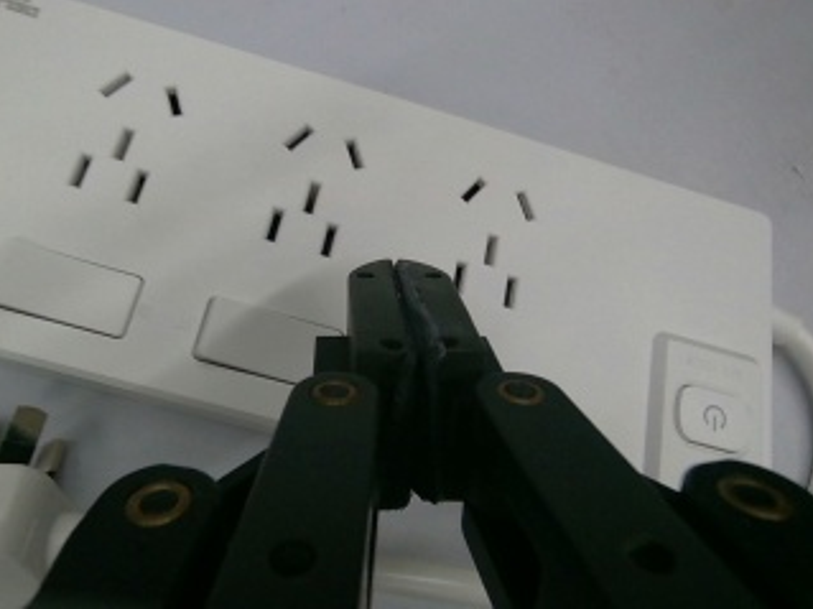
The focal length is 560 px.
If you convert top-origin pixel y to y-up coordinates using y' = height - y, which has the smaller y', the white power strip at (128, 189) or the power button at (712, 411)?
the power button
Which edge of the photo, right or left, is the power button at (712, 411) nearer to?
right
A horizontal line sweeps up the photo from the bottom edge. Which of the white power strip or the power button at (712, 411) does it touch first?
the power button
To push the power button at (712, 411) off the farther of the photo's left and right edges, which side of it do I poke, left or right?
right
